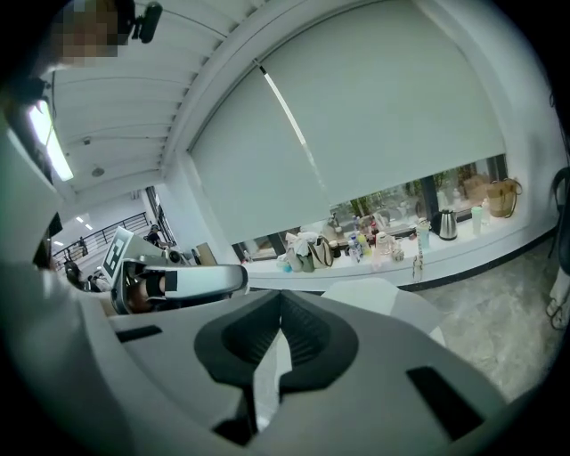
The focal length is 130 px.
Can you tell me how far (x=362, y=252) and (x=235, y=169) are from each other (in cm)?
152.9

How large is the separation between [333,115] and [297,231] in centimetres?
107.5

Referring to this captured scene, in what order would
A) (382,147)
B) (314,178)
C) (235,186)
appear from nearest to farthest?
(382,147), (314,178), (235,186)

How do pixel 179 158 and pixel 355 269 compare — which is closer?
pixel 355 269

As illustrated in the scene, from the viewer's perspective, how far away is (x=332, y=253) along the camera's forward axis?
113.6 centimetres

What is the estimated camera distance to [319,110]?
2.776ft

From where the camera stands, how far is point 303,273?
1.224 meters

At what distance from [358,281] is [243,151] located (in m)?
1.551

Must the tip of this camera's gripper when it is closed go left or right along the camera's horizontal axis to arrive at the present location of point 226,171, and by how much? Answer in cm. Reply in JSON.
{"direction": "left", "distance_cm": 69.2}

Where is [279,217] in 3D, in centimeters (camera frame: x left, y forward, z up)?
(5.3, 134.1, 8.4)

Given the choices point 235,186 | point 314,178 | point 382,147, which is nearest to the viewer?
point 382,147

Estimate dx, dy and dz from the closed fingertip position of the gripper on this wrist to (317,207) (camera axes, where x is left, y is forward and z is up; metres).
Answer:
(-0.286, 1.010, 0.215)

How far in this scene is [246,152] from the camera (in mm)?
1293

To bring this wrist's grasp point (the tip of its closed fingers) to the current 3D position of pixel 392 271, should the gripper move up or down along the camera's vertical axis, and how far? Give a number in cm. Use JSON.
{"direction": "down", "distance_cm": 27.9}

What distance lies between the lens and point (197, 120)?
1371mm

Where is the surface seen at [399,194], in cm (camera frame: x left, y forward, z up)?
(-105.8, 100.5, 29.1)

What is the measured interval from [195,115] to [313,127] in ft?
5.334

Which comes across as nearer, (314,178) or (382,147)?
(382,147)

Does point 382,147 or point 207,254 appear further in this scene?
point 207,254

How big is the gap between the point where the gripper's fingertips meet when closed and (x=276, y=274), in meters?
1.400

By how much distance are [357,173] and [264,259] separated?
1.496 m

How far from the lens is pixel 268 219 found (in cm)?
141.4

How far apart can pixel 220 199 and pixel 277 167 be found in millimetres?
954

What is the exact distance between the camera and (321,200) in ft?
3.560

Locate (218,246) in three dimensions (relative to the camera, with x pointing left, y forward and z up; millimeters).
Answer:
(963, 1847, -294)

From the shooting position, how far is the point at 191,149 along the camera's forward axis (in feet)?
5.682

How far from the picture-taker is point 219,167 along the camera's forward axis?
1.534m
